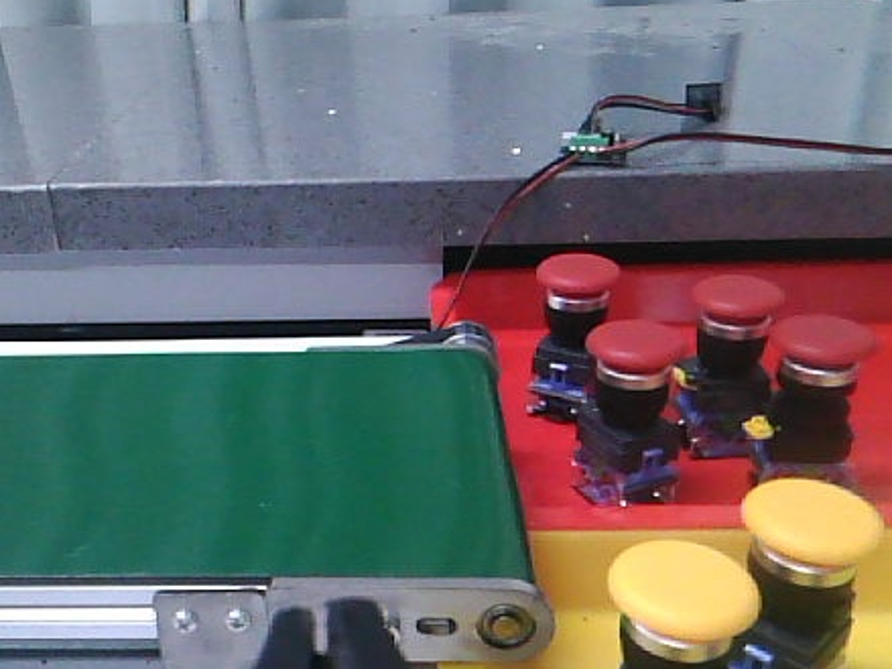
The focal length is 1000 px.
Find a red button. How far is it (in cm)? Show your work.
Position in the image: (628, 346)
Opposite edges: (588, 347), (685, 347)
Span in pixels = 685 - 588 = 97 px
Real span ≈ 3.6 cm
Distance = focal length * real span / span in pixels = 1000 * 3.6 / 97 = 37.1 cm
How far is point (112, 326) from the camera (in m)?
0.617
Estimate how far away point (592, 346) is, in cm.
39.8
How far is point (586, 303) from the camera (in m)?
0.456
